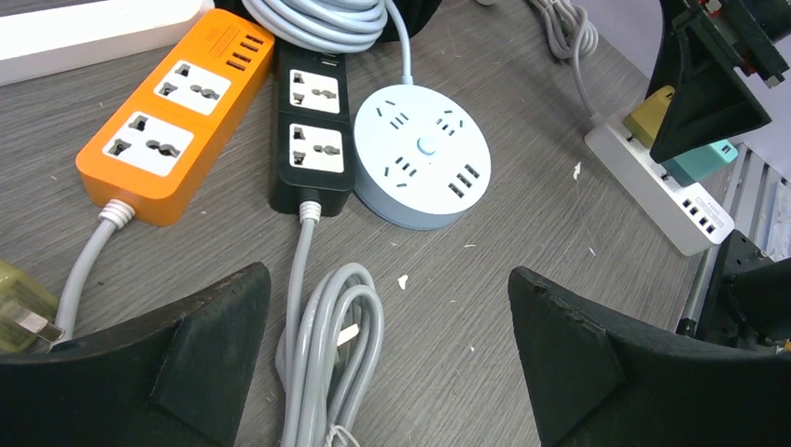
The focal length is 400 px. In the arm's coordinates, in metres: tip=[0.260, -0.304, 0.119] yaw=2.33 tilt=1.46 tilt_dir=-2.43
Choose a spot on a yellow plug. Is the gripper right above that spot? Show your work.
Yellow plug: at (644, 120)
Going straight down, the gripper lands at: (345, 329)
Offset right in the image: about 0.285 m
Offset up in the image: about 0.238 m
Image right, in the arm's axes = (cos(yaw), sin(yaw)) = (cos(2.33), sin(2.33)) = (-0.688, 0.725)
Image up, in the arm's axes = (-sin(yaw), cos(yaw)) = (-0.725, -0.688)
Move = offset right * image right + offset up * image up = 0.285 * (-0.688, 0.725) + 0.238 * (-0.725, -0.688) = (-0.369, 0.043) m
Target = tip + move = (0.260, -0.304) + (-0.369, 0.043) = (-0.109, -0.261) m
Distance to move = sqrt((-0.369)^2 + 0.043^2) = 0.371 m
Lined up (within 0.02 m)? 0.371 >= 0.02, so no
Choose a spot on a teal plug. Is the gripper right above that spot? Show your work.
Teal plug: at (710, 157)
Going straight down, the gripper lands at: (345, 329)
Offset right in the image: about 0.323 m
Offset up in the image: about 0.185 m
Image right, in the arm's axes = (cos(yaw), sin(yaw)) = (cos(2.33), sin(2.33)) = (-0.688, 0.725)
Image up, in the arm's axes = (-sin(yaw), cos(yaw)) = (-0.725, -0.688)
Move = offset right * image right + offset up * image up = 0.323 * (-0.688, 0.725) + 0.185 * (-0.725, -0.688) = (-0.356, 0.107) m
Target = tip + move = (0.260, -0.304) + (-0.356, 0.107) = (-0.096, -0.197) m
Distance to move = sqrt((-0.356)^2 + 0.107^2) = 0.372 m
Lined up (within 0.02 m)? 0.372 >= 0.02, so no
